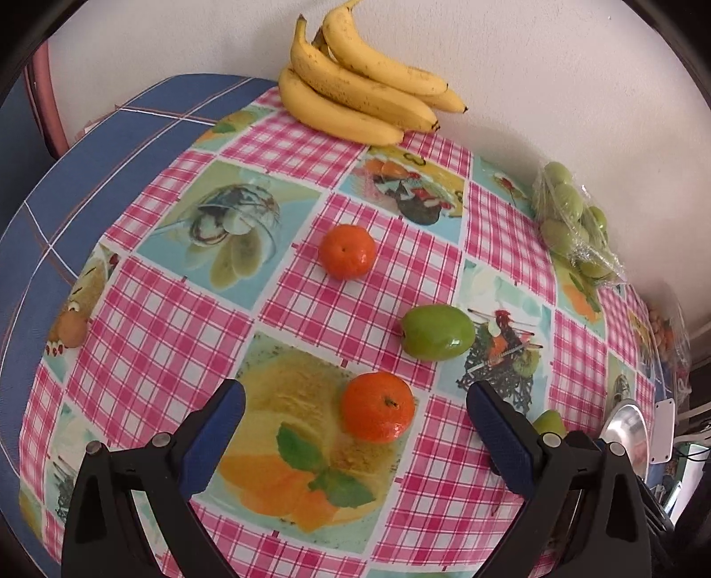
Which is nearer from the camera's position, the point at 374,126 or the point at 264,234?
the point at 264,234

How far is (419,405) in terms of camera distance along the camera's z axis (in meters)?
0.17

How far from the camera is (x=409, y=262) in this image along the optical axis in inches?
8.18

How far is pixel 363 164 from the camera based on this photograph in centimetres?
24.6

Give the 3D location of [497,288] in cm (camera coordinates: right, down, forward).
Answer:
(12.8, -1.5, 21.9)

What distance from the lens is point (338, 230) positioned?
17.0 cm

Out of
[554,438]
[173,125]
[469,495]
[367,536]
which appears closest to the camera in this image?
[554,438]

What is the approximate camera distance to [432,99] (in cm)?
24.3

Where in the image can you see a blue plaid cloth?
[89, 147]

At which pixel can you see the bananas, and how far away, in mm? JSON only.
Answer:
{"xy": [356, 85], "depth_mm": 211}

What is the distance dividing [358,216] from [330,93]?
157 millimetres

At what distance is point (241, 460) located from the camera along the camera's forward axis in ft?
0.43

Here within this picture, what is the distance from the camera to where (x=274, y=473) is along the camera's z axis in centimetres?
13.2

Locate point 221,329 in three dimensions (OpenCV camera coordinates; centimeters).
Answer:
(-8.4, 1.5, 15.8)

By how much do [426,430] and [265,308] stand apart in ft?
0.43

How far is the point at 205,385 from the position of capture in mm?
143

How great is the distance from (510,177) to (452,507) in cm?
40.0

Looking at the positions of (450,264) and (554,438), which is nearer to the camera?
(554,438)

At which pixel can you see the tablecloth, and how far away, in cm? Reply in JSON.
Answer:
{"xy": [147, 320], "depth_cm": 14.7}

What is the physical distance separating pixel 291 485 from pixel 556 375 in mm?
240
